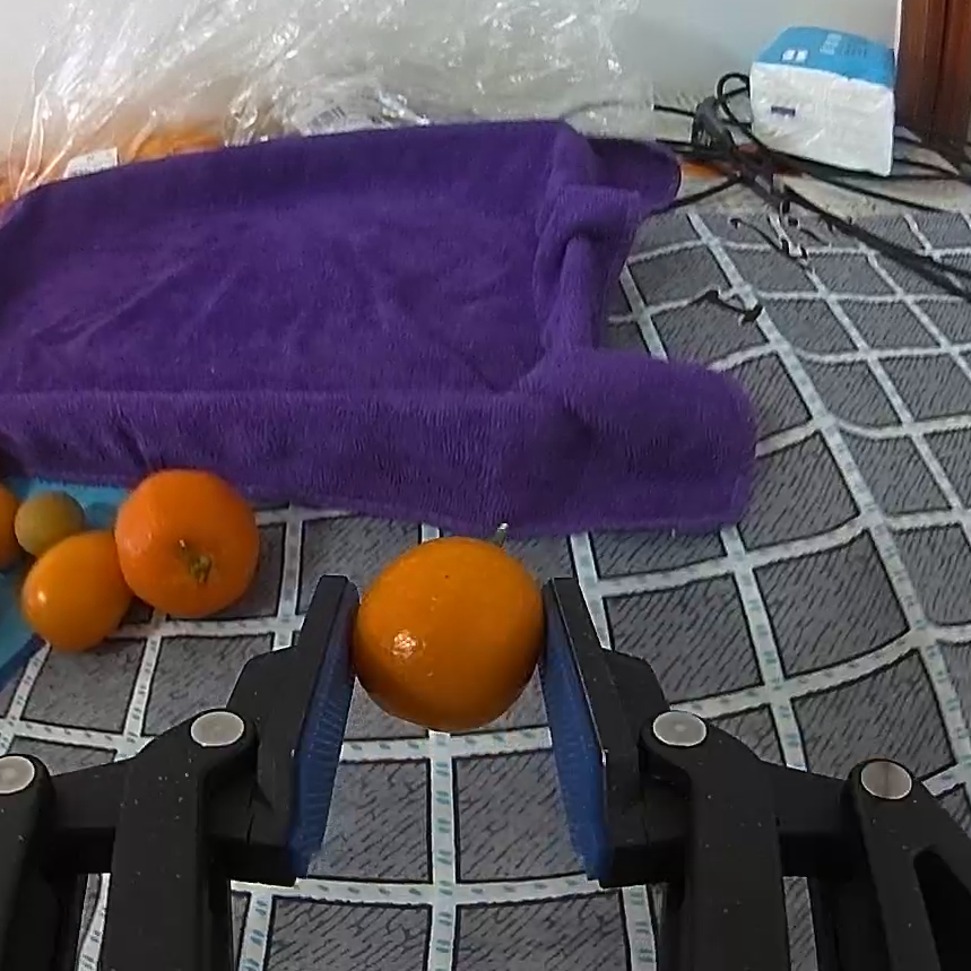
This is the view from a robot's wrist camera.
Operator: From where the camera stands, is the purple towel or the large orange at column 449, row 622 closer? Return JSON.
Robot: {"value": "large orange"}
Operator: Can I get the width of the large orange at column 449, row 622 (mm)? Return JSON.
Robot: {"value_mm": 28}
